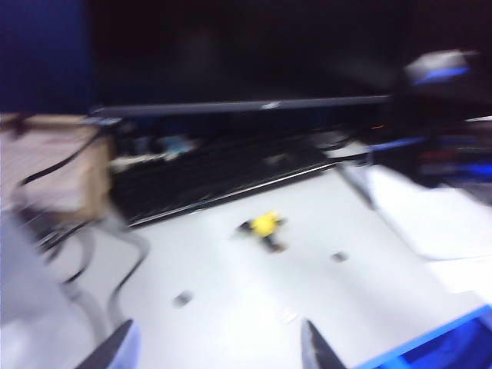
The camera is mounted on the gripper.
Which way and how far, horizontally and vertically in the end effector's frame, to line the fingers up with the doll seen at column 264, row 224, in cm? 2.5 cm to the right, 23.7 cm down
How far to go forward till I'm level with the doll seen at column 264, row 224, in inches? Approximately 15.0 in
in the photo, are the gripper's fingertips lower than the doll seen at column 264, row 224 Yes
